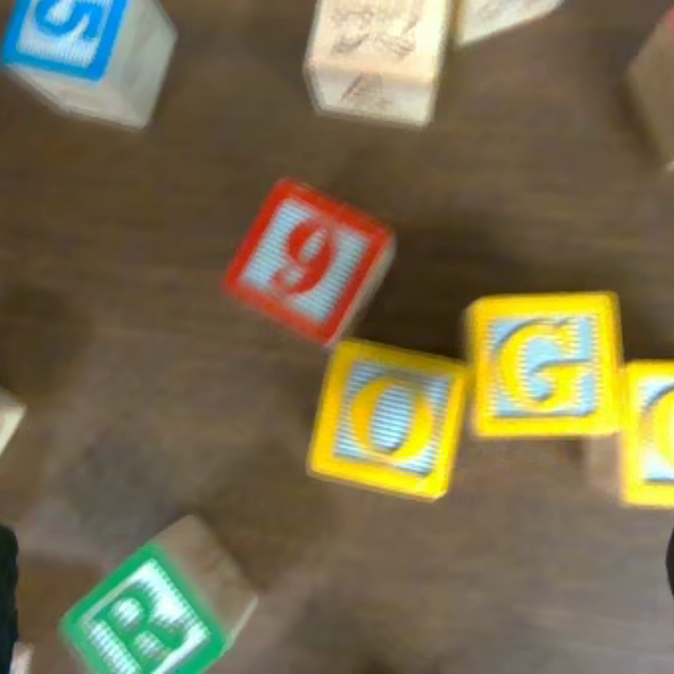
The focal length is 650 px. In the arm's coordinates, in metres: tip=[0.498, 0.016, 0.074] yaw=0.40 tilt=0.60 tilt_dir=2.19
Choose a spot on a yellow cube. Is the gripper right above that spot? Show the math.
Yellow cube: at (393, 393)
Where the gripper would land: (361, 480)
Gap right in the picture: about 0.010 m
Gap up in the picture: about 0.023 m
Picture right, in the arm's axes = (cos(yaw), sin(yaw)) = (cos(0.40), sin(0.40)) = (0.921, 0.389)
Picture up, in the arm's axes = (-sin(yaw), cos(yaw)) = (-0.389, 0.921)
Move = gap right * picture right + gap up * picture up = 0.010 * (0.921, 0.389) + 0.023 * (-0.389, 0.921) = (0.000, 0.025) m
Goal = tip + move = (0.498, 0.016) + (0.000, 0.025) = (0.498, 0.041) m
Distance to move = sqrt(0.000^2 + 0.025^2) = 0.025 m
Lined up (within 0.02 m)? 0.025 >= 0.02, so no
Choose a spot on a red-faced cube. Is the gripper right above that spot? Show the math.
Red-faced cube: at (318, 248)
Where the gripper would land: (361, 480)
Gap right in the picture: about -0.008 m
Gap up in the picture: about 0.056 m
Picture right, in the arm's axes = (cos(yaw), sin(yaw)) = (cos(0.40), sin(0.40)) = (0.921, 0.389)
Picture up, in the arm's axes = (-sin(yaw), cos(yaw)) = (-0.389, 0.921)
Move = gap right * picture right + gap up * picture up = -0.008 * (0.921, 0.389) + 0.056 * (-0.389, 0.921) = (-0.029, 0.048) m
Goal = tip + move = (0.498, 0.016) + (-0.029, 0.048) = (0.469, 0.064) m
Distance to move = sqrt((-0.029)^2 + 0.048^2) = 0.056 m
Lined up (within 0.02 m)? 0.056 >= 0.02, so no
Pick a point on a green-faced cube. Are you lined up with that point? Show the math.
Green-faced cube: at (159, 617)
Where the gripper would land: (361, 480)
Gap right in the picture: about -0.043 m
Gap up in the picture: about -0.028 m
Picture right, in the arm's axes = (cos(yaw), sin(yaw)) = (cos(0.40), sin(0.40)) = (0.921, 0.389)
Picture up, in the arm's axes = (-sin(yaw), cos(yaw)) = (-0.389, 0.921)
Move = gap right * picture right + gap up * picture up = -0.043 * (0.921, 0.389) + (-0.028) * (-0.389, 0.921) = (-0.029, -0.043) m
Goal = tip + move = (0.498, 0.016) + (-0.029, -0.043) = (0.469, -0.027) m
Distance to move = sqrt((-0.029)^2 + (-0.043)^2) = 0.052 m
Lined up (within 0.02 m)? 0.052 >= 0.02, so no
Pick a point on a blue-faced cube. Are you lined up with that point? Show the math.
Blue-faced cube: at (90, 42)
Where the gripper would land: (361, 480)
Gap right in the picture: about -0.066 m
Gap up in the picture: about 0.111 m
Picture right, in the arm's axes = (cos(yaw), sin(yaw)) = (cos(0.40), sin(0.40)) = (0.921, 0.389)
Picture up, in the arm's axes = (-sin(yaw), cos(yaw)) = (-0.389, 0.921)
Move = gap right * picture right + gap up * picture up = -0.066 * (0.921, 0.389) + 0.111 * (-0.389, 0.921) = (-0.104, 0.077) m
Goal = tip + move = (0.498, 0.016) + (-0.104, 0.077) = (0.394, 0.093) m
Distance to move = sqrt((-0.104)^2 + 0.077^2) = 0.129 m
Lined up (within 0.02 m)? 0.129 >= 0.02, so no
